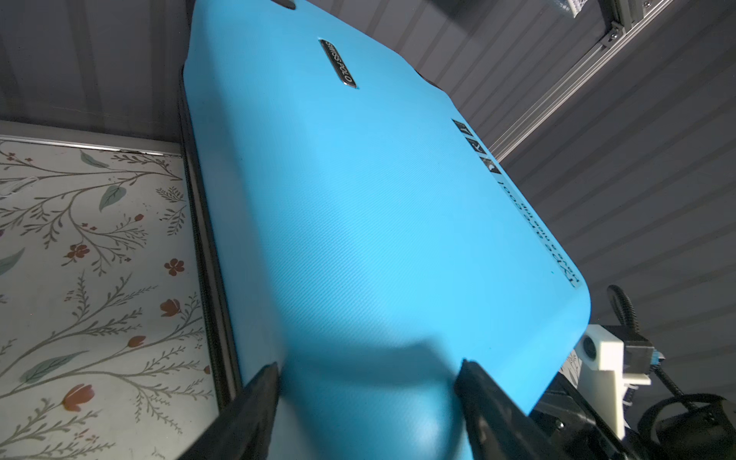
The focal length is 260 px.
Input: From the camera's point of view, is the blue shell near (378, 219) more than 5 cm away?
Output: Yes.
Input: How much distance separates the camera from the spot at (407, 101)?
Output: It's about 21.4 cm away.
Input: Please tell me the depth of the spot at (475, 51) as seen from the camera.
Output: The spot at (475, 51) sits about 44.8 cm away.
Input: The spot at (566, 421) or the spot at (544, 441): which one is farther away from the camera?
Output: That would be the spot at (566, 421).
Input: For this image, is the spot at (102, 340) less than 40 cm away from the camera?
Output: Yes.
